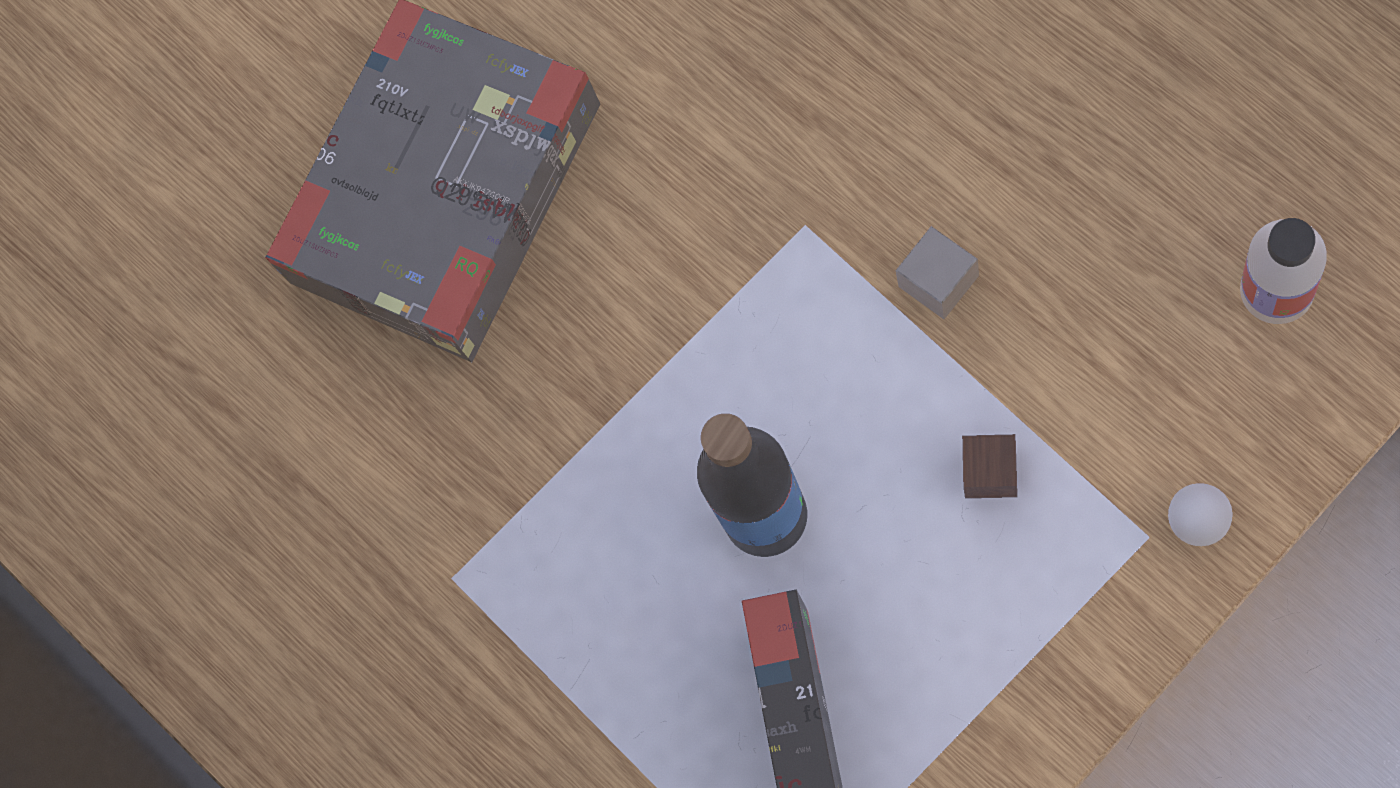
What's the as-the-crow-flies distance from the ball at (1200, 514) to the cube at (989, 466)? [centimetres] My estimate is 15 centimeters.
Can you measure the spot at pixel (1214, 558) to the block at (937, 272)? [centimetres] 27 centimeters or so.
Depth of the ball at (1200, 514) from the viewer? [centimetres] About 168 centimeters.
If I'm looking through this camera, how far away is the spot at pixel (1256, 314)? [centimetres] Depth: 174 centimeters.
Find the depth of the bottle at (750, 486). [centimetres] Looks like 159 centimeters.
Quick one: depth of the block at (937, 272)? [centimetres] 175 centimeters.
